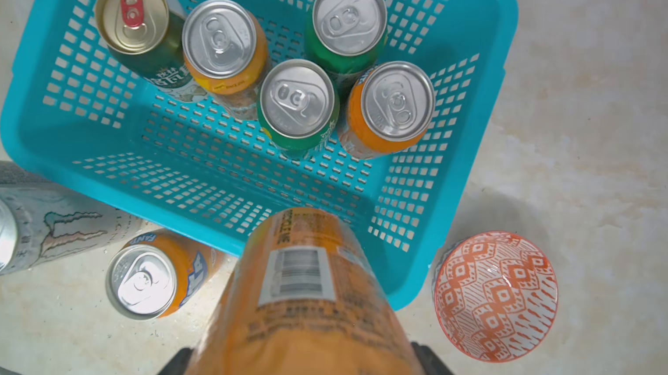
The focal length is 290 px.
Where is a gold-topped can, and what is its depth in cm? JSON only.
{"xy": [131, 14], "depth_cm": 21.0}
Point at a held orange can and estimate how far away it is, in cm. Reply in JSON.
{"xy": [300, 305], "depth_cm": 6.9}
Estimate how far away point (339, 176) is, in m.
0.328
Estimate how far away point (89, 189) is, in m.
0.228
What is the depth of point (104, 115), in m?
0.290
